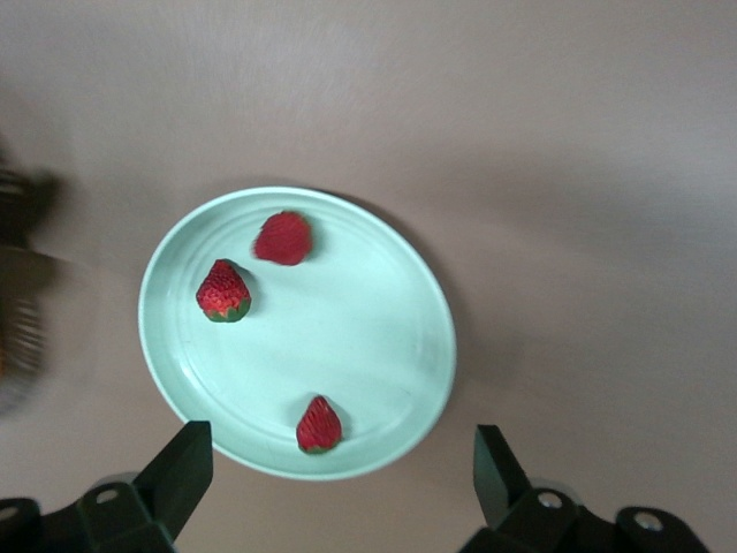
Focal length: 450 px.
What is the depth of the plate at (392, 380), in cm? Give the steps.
Physical span ≈ 20.0 cm
Opposite edges: (173, 227), (421, 438)
Span in pixels = √((421 - 173)² + (438 - 227)²) = 326 px
Distance from the camera = focal length × physical span / span in pixels = 450 × 20.0 / 326 = 27.6 cm
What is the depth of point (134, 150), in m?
0.27
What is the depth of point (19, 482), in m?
0.38
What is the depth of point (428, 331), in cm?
27.1
